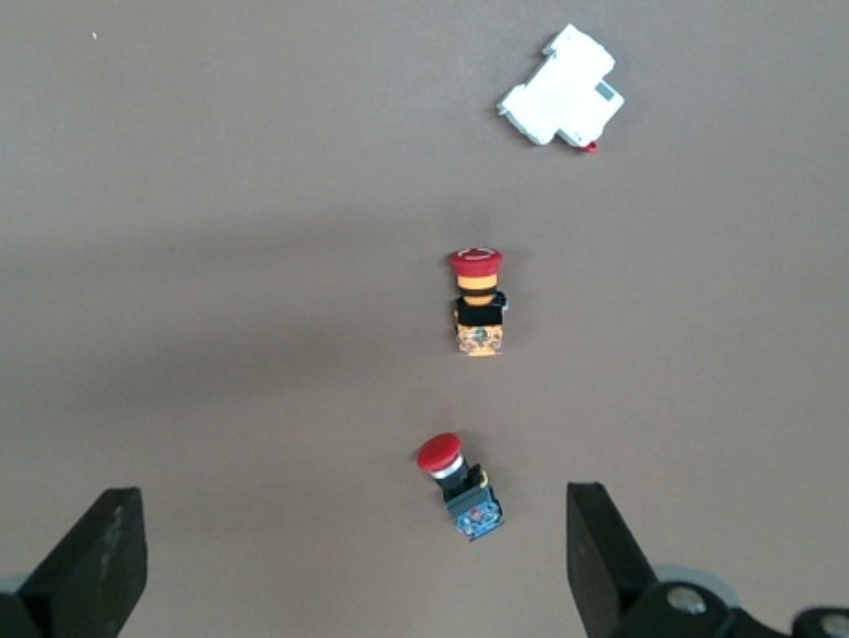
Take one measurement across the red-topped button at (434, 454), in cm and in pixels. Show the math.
True span ~ 3.7 cm
Edges: (417, 464), (460, 442)
Apparent span = sqrt((460 - 417)**2 + (464 - 442)**2) = 48 px
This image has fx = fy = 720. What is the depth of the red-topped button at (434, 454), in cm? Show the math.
Depth = focal length * true span / apparent span = 720 * 3.7 / 48 = 55.5 cm
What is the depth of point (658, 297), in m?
0.56
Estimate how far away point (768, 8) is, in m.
0.53
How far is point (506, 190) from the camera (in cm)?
54.7
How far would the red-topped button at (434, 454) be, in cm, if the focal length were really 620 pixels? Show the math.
Depth = focal length * true span / apparent span = 620 * 3.7 / 48 = 47.8 cm
